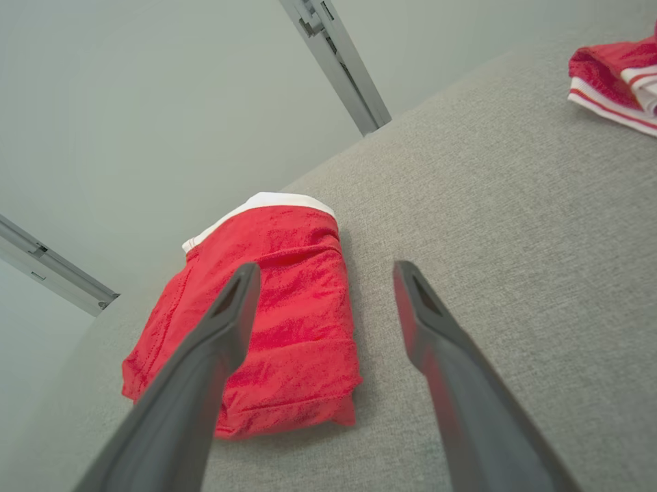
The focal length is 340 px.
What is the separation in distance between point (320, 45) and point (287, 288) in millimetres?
602

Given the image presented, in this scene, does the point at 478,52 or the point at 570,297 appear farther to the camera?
the point at 478,52

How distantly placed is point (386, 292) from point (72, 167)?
94.3cm

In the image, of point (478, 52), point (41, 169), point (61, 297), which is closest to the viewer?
point (478, 52)

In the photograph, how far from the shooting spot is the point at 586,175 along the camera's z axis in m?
0.196

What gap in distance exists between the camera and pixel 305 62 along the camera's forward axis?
67.2 centimetres

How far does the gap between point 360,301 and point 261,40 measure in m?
0.627

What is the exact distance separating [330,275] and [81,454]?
0.313 metres

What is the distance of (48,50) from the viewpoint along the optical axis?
25.47 inches

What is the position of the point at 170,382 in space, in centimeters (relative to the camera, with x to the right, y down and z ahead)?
(-3.2, 2.7, 6.6)

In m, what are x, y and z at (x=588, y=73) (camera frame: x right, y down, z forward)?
(0.170, -0.113, 0.220)

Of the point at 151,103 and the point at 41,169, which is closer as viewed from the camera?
the point at 151,103

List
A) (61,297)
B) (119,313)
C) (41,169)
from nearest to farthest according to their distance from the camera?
(119,313) < (41,169) < (61,297)

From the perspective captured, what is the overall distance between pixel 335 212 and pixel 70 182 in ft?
2.865

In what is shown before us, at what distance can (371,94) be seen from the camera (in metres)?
0.710

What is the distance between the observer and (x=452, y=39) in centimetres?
63.8

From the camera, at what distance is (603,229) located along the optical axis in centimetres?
17.1

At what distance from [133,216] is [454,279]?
0.952 m

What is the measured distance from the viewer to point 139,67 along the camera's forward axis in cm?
67.5

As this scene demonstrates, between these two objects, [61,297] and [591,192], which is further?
[61,297]

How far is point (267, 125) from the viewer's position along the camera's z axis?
752 millimetres

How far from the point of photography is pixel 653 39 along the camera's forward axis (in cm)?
20.2

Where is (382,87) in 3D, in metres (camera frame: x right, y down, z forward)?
(0.112, -0.328, 0.699)
